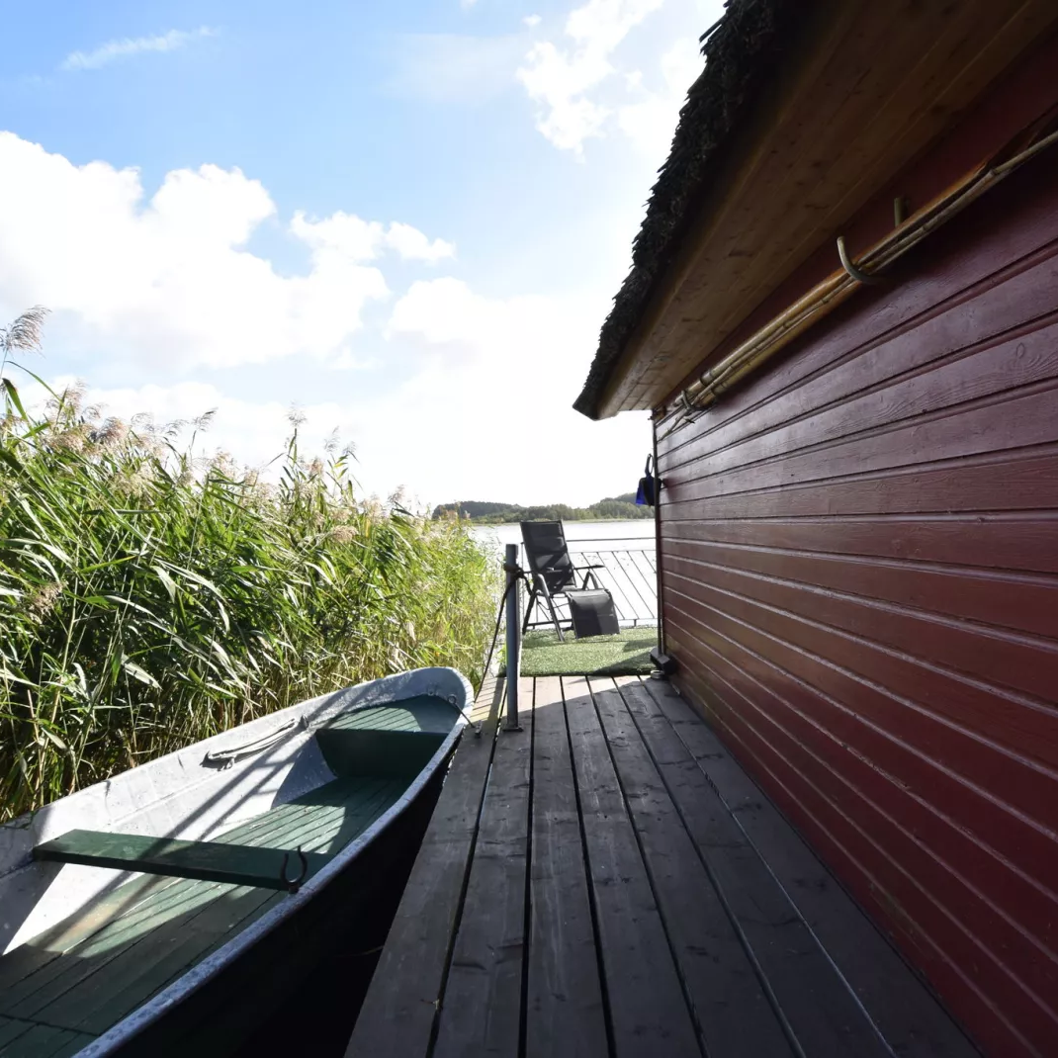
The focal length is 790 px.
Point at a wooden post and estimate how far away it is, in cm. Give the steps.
Pixel: (512, 636)
Edges: (512, 730), (513, 544)
Apparent span = √((513 − 512)² + (730 − 544)²) = 186 px
Actual span ≈ 90.2 cm
Depth = focal length × actual span ÷ apparent span = 790 × 90.2 ÷ 186 = 383.1 cm
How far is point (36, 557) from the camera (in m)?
2.733
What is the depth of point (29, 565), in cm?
278.9
